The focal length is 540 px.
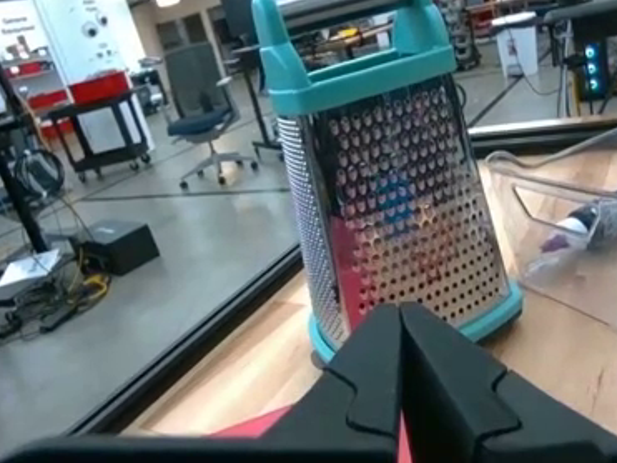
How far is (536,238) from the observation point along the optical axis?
486 mm

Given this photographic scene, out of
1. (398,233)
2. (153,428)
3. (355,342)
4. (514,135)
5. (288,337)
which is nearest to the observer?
(355,342)

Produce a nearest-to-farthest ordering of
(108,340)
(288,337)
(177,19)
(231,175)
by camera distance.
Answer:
1. (288,337)
2. (108,340)
3. (231,175)
4. (177,19)

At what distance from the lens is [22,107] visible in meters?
2.942

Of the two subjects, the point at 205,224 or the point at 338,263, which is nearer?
the point at 338,263

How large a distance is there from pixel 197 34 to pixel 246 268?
3445 mm

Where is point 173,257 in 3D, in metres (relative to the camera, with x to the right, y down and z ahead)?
(-0.753, 0.145, 3.112)

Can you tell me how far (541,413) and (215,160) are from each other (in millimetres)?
4594

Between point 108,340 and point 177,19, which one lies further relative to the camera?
point 177,19

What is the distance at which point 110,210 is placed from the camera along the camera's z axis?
4.376 m

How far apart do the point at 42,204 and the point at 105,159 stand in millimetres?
1752

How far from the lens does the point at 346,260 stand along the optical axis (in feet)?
1.092

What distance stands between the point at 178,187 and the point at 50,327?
203.7 centimetres

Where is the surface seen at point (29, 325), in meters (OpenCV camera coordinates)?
(-1.404, 0.474, 2.824)

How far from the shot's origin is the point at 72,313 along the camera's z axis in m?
2.780

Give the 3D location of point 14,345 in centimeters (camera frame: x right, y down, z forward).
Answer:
(-138.5, 53.8, 264.7)

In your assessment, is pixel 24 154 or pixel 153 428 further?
pixel 24 154

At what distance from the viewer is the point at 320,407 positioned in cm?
6.5

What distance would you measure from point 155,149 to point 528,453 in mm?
5948

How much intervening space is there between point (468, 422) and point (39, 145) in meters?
3.548

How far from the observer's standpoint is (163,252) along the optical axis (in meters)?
3.246

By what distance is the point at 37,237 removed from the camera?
3.268 m

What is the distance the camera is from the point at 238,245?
298.8 centimetres
